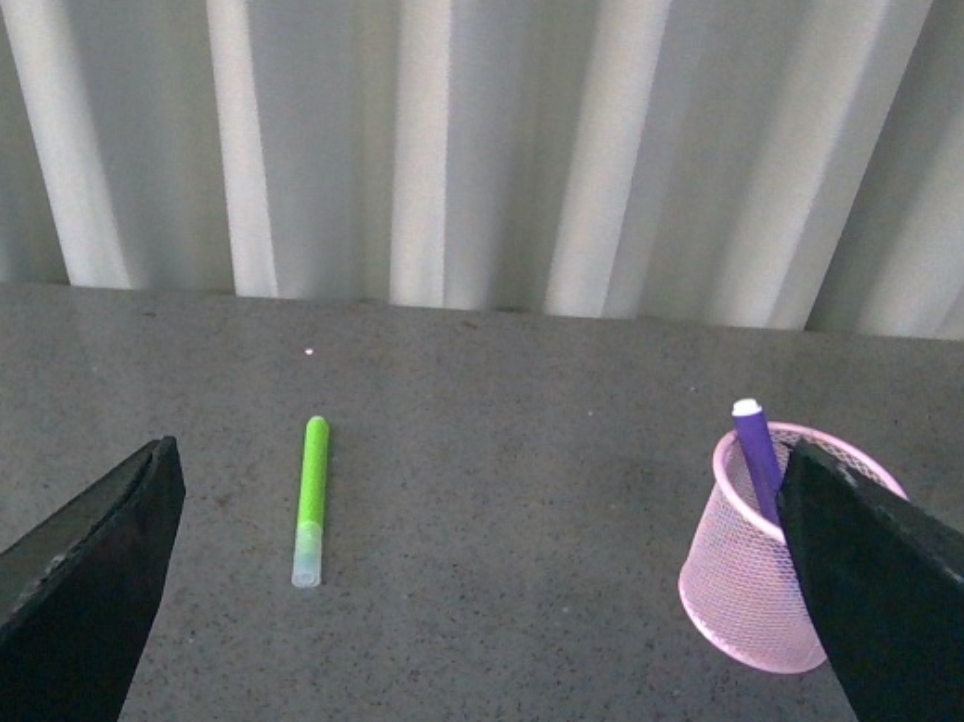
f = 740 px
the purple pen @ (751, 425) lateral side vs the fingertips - right
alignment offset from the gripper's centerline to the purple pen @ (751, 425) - right: 16.8 centimeters, then down: 16.8 centimeters
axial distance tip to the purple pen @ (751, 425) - 22.0 centimeters
